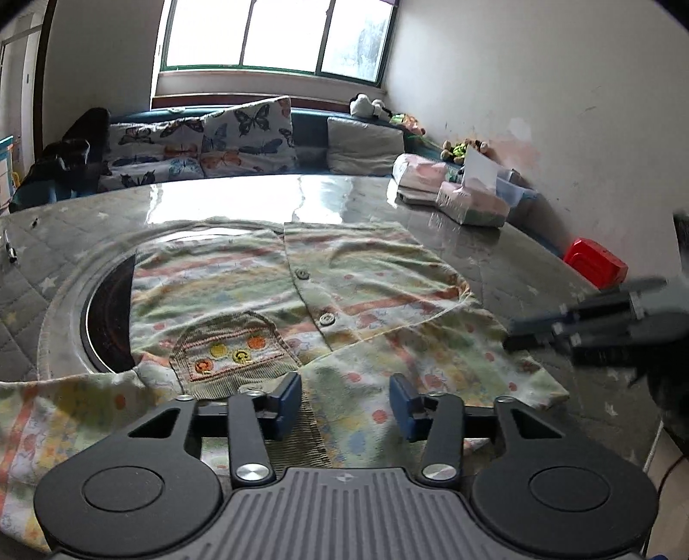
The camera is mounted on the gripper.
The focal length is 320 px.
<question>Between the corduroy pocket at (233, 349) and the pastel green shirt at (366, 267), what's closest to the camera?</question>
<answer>the corduroy pocket</answer>
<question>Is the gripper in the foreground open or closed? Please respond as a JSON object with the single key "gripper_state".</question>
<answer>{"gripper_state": "open"}</answer>
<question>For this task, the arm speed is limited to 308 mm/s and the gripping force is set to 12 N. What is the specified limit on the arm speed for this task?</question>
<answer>The arm speed is limited to 308 mm/s.</answer>
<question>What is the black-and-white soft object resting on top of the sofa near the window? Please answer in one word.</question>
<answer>Toy</answer>
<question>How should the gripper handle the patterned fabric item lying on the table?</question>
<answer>It should pinch the fabric gently at an edge and lift it slowly to avoid snagging or stretching it.</answer>
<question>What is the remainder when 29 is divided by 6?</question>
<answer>The remainder is five.</answer>
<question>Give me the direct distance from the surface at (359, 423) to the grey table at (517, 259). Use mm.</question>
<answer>around 428 mm</answer>
